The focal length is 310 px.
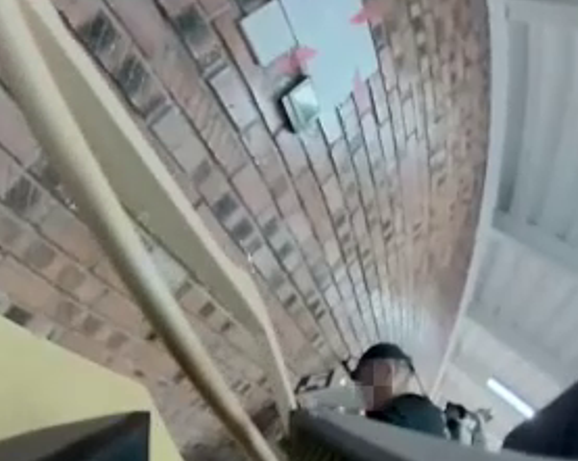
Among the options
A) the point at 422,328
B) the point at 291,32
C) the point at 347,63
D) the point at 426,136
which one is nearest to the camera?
the point at 291,32

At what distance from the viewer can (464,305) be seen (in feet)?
9.58

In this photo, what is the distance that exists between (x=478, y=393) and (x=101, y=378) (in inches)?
200.80

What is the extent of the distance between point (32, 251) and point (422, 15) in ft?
3.50

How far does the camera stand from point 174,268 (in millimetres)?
579

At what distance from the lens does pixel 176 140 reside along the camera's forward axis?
483 mm

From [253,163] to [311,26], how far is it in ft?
0.96

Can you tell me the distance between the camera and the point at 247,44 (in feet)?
1.63

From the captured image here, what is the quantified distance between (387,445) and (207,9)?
0.55 meters

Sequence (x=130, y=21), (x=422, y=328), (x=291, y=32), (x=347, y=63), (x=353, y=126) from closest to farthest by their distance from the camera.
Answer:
(x=130, y=21) < (x=291, y=32) < (x=347, y=63) < (x=353, y=126) < (x=422, y=328)

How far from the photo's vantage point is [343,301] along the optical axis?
1.12 m

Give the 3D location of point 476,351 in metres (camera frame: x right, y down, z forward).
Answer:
(2.411, 1.439, 3.665)

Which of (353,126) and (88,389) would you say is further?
(353,126)

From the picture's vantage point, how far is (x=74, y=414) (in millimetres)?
358

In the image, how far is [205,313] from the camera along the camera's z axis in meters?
0.69

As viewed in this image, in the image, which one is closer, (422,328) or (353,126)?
(353,126)

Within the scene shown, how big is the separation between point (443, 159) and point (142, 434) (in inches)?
52.20

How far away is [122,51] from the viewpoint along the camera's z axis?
0.37 metres

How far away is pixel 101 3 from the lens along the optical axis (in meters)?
0.32

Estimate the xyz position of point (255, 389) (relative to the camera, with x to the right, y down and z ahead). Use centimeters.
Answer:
(-9.8, 54.7, 100.0)

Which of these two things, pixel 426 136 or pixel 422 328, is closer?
pixel 426 136

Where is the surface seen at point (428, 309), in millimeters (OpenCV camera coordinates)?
(929, 499, 2020)

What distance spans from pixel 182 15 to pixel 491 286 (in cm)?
344.3
